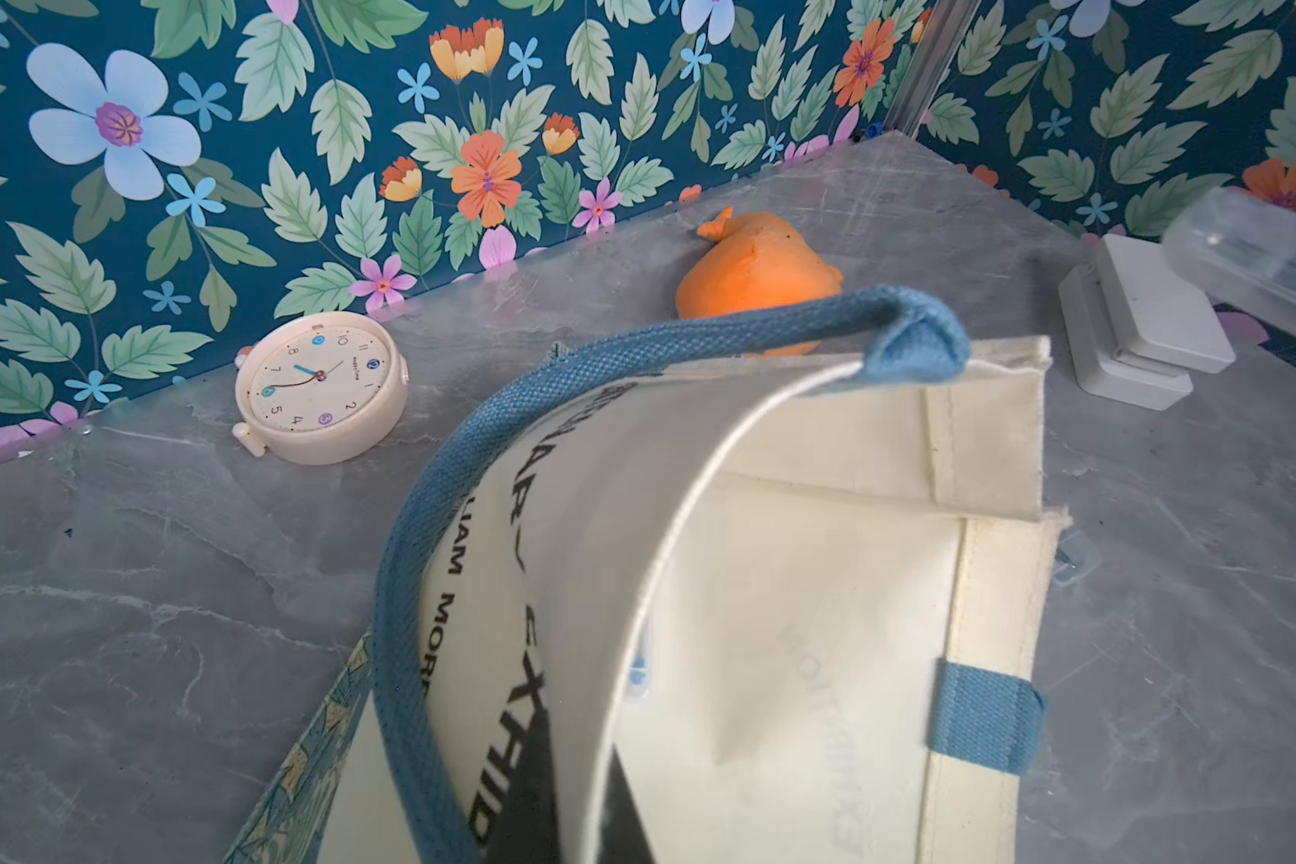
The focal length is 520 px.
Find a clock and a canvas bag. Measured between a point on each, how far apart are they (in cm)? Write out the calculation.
Clock: pixel (319, 381), depth ≈ 41.6 cm
Canvas bag: pixel (656, 551), depth ≈ 7.5 cm
Offset across the image ≈ 22.5 cm
Depth offset = 41.6 - 7.5 = 34.1 cm
Distance = sqrt(offset across the image^2 + depth offset^2) = sqrt(22.5^2 + 34.1^2) = 40.9 cm
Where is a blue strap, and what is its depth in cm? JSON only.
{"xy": [992, 706], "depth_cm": 19.8}
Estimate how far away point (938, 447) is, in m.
0.18
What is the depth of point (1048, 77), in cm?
57.0
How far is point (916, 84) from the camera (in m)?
0.66
